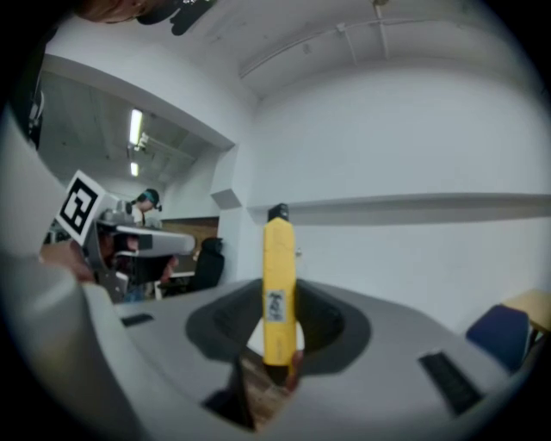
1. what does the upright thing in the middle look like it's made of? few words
Plastic, by the look of it
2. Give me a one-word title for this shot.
Workspace
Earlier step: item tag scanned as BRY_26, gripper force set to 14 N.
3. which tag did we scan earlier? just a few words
BRY_26
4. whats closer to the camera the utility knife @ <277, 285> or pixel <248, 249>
The utility knife @ <277, 285>.
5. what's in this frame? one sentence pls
A fisheye view of a white-walled room with a slim yellow object with a black tip upright in the center, a device with a black-and-white square marker at left, and a person in the background.
